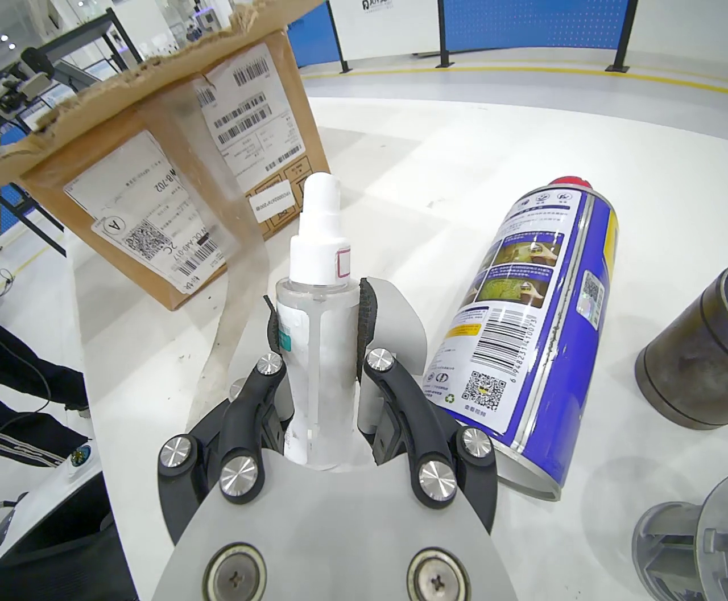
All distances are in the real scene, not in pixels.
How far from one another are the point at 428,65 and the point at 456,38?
1.105 feet

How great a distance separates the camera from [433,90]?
210.0 centimetres

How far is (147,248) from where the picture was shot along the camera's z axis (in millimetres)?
243

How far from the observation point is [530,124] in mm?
310

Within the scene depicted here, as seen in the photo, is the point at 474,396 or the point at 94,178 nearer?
the point at 474,396

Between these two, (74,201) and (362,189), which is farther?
(362,189)

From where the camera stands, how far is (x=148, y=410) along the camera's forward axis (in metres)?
0.217

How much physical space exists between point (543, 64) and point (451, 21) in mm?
870

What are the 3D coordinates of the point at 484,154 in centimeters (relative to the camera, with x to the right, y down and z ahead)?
(15.9, -15.8, 29.8)

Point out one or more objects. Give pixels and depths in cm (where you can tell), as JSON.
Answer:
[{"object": "clear bottle", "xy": [315, 341]}, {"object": "cylinder", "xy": [687, 370]}, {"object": "box", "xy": [187, 188], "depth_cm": 24.1}, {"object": "can", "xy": [534, 318], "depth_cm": 11.2}]

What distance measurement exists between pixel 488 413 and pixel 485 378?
1.3 cm

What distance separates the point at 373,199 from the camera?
0.303 meters

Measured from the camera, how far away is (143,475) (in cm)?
18.6

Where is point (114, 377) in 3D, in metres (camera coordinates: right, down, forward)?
(-0.210, 0.075, 0.250)

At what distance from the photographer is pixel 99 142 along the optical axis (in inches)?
7.46

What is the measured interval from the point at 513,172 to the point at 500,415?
10.50 inches

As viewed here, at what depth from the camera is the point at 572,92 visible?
1.562 meters

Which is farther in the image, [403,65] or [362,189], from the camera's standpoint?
[403,65]
